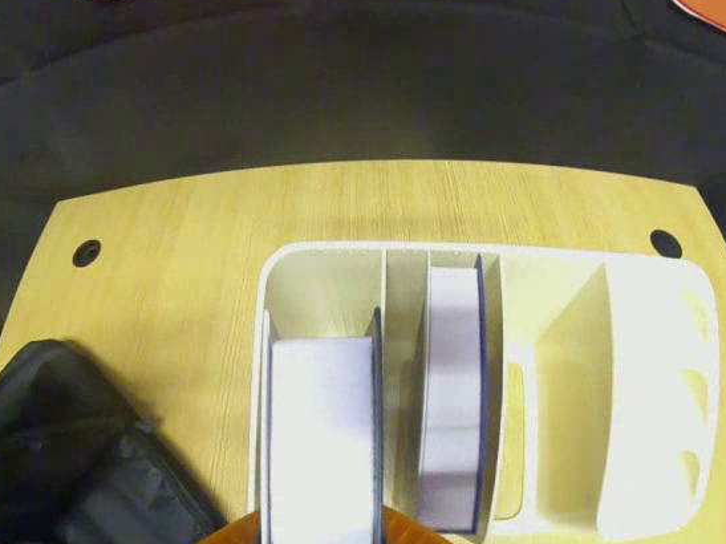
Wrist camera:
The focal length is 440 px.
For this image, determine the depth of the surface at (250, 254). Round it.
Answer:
Around 52 centimetres.
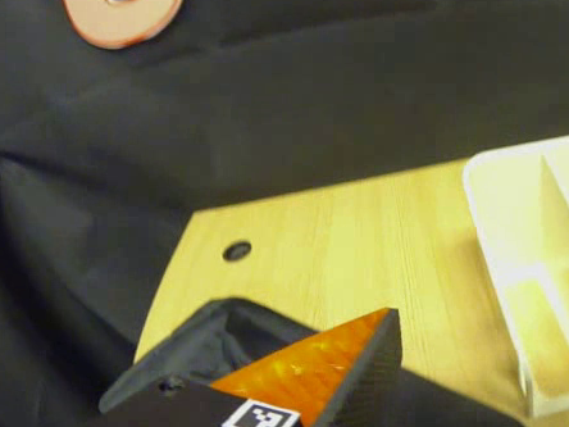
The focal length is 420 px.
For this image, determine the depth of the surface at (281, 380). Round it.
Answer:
Around 11 centimetres.
